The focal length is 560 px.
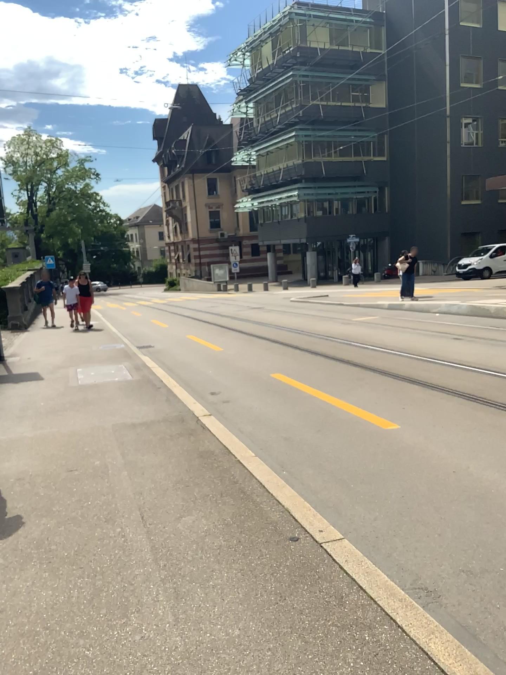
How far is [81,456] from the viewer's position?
449 cm

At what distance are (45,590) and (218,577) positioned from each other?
0.81m

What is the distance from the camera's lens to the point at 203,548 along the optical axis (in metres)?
2.93

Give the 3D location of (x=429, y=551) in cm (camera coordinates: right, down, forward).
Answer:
(92, 114, 291)

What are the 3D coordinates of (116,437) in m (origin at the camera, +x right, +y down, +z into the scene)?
(-1.19, 0.94, 4.91)

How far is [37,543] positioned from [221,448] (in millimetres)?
1706

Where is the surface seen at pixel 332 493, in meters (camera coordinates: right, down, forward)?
(0.52, 1.06, 3.66)

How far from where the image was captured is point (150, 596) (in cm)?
252

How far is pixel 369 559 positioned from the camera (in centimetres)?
287

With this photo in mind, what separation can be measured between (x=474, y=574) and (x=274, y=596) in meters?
0.99

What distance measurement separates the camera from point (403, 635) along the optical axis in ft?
7.18

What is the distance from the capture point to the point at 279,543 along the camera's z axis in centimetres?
295

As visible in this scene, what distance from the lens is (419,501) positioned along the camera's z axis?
3488 mm

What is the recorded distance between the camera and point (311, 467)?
4.14m

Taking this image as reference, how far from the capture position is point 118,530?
10.4 ft
